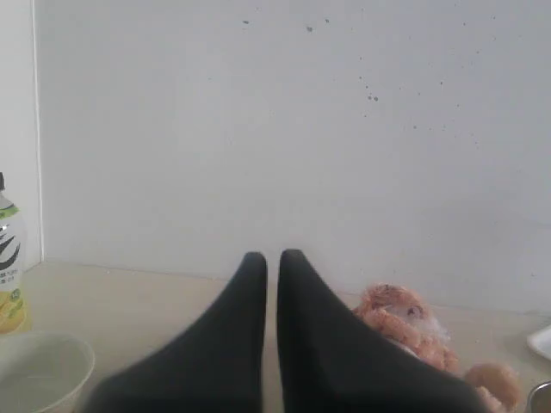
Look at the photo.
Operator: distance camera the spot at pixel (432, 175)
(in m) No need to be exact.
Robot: Estimated at 0.65m.
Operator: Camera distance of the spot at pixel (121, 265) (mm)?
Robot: The depth is 738mm.
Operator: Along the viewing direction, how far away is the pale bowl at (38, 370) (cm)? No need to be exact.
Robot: Somewhere near 44cm.
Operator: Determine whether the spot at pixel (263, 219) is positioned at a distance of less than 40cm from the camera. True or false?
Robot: false
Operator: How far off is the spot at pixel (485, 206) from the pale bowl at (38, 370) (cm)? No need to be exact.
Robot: Looks like 63cm.
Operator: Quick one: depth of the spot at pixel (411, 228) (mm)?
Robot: It's roughly 676mm from the lens.
